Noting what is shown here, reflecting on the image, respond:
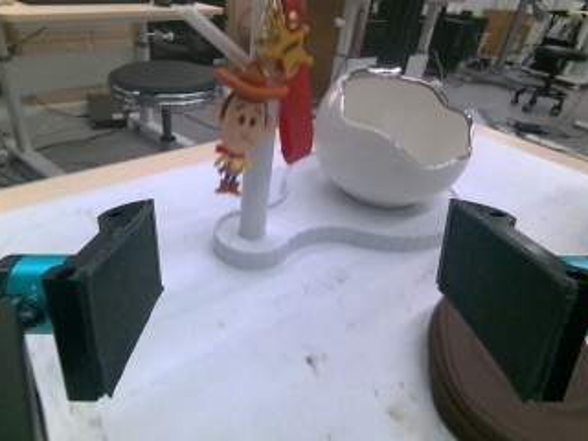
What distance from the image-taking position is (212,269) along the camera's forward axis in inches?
11.01

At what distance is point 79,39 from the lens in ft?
4.93

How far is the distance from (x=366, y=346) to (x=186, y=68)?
1113 millimetres

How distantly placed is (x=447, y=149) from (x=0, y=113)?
2306 millimetres

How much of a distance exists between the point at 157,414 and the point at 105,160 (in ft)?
5.50

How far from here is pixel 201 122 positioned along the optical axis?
214.8 cm

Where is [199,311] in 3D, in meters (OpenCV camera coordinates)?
(-0.059, 0.057, 0.245)

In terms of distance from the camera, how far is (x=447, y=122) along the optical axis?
371mm

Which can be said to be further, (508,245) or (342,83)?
(342,83)

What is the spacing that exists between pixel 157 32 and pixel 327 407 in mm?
2199

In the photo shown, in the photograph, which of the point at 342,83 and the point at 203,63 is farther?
the point at 203,63

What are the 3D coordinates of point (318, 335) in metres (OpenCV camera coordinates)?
(0.015, 0.070, 0.245)

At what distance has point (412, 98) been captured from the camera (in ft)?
1.25

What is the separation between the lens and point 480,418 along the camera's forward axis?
191mm

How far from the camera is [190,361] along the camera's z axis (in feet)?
0.70

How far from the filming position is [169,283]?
260 mm

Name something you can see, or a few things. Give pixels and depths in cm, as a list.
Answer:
- red strap (294,120): 25.3 cm
- pouch (465,386): 20.2 cm

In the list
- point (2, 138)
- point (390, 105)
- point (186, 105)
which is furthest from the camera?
point (2, 138)
